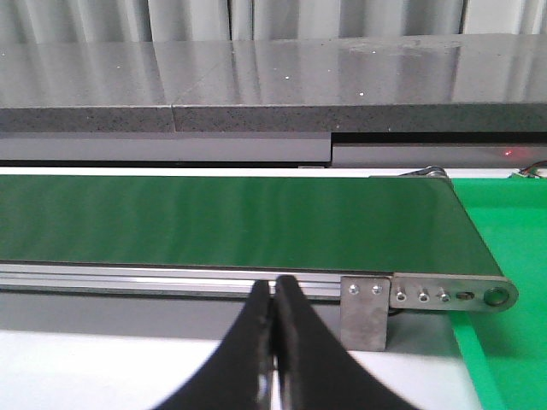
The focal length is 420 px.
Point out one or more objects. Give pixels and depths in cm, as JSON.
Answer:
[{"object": "bright green mat", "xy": [504, 248], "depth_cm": 42.5}]

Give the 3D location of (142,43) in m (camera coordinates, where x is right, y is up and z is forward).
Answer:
(-0.338, 0.397, 1.113)

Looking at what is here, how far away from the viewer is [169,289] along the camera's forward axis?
0.318 meters

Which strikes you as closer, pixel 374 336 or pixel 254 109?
pixel 374 336

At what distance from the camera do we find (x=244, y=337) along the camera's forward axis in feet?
0.270

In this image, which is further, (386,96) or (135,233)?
(386,96)

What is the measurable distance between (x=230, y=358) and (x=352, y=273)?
0.233m

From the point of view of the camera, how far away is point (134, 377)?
1.023 ft

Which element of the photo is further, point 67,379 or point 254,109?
point 254,109

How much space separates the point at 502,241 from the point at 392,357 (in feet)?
0.666

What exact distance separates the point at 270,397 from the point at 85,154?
0.659 metres

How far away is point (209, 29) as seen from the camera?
1186mm

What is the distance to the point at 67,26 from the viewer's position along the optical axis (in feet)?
4.061

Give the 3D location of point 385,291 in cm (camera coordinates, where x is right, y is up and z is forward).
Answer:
(8.0, -6.7, 29.5)

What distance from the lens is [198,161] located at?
2.106ft

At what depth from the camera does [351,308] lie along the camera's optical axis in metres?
0.305

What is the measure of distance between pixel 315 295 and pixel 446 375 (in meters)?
0.107

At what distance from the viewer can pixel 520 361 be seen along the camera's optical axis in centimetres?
30.5
